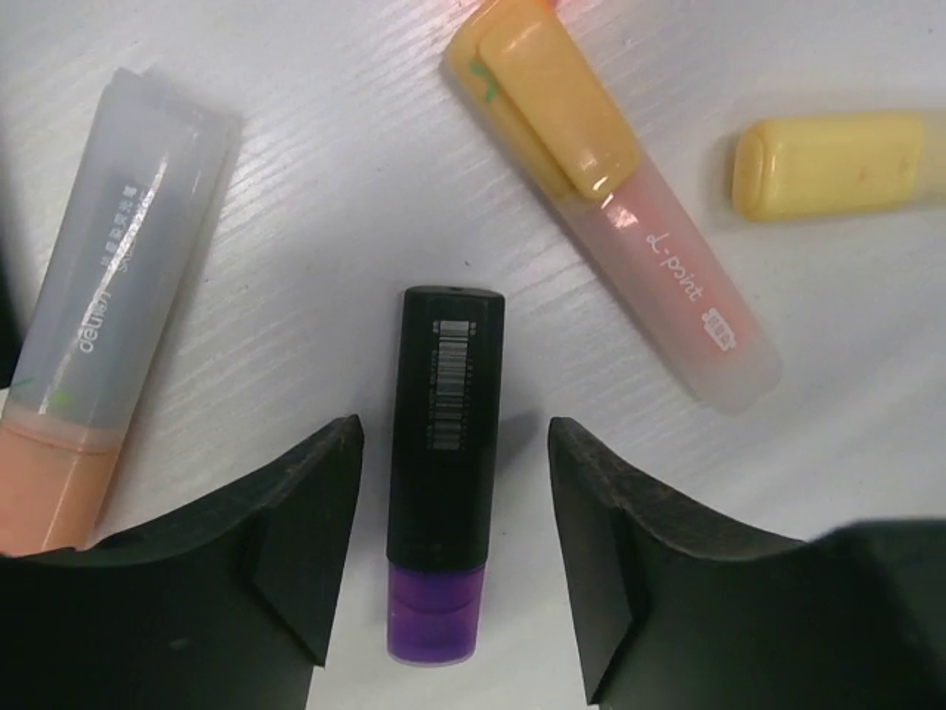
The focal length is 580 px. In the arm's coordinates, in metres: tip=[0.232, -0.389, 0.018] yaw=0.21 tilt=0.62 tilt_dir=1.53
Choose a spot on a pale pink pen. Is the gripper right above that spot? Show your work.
Pale pink pen: pixel (513, 59)
Going straight down, the gripper lands at: (454, 426)
Offset right in the picture ≈ 0.012 m
Offset up in the picture ≈ 0.083 m
Picture right, in the arm's axes = (cos(yaw), sin(yaw)) = (cos(0.21), sin(0.21)) = (0.978, 0.208)
Picture up, in the arm's axes = (-sin(yaw), cos(yaw)) = (-0.208, 0.978)
Move = offset right * picture right + offset up * picture up = 0.012 * (0.978, 0.208) + 0.083 * (-0.208, 0.978) = (-0.006, 0.084) m
Goal = tip + move = (0.232, -0.389) + (-0.006, 0.084) = (0.226, -0.305) m
Distance to move = sqrt((-0.006)^2 + 0.084^2) = 0.084 m
Lined up (within 0.02 m)? 0.084 >= 0.02, so no
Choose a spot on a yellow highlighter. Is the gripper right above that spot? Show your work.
Yellow highlighter: pixel (835, 163)
Going straight down, the gripper lands at: (454, 426)
Offset right in the picture ≈ 0.087 m
Offset up in the picture ≈ 0.064 m
Picture right, in the arm's axes = (cos(yaw), sin(yaw)) = (cos(0.21), sin(0.21)) = (0.978, 0.208)
Picture up, in the arm's axes = (-sin(yaw), cos(yaw)) = (-0.208, 0.978)
Move = offset right * picture right + offset up * picture up = 0.087 * (0.978, 0.208) + 0.064 * (-0.208, 0.978) = (0.072, 0.081) m
Goal = tip + move = (0.232, -0.389) + (0.072, 0.081) = (0.304, -0.308) m
Distance to move = sqrt(0.072^2 + 0.081^2) = 0.108 m
Lined up (within 0.02 m)? 0.108 >= 0.02, so no
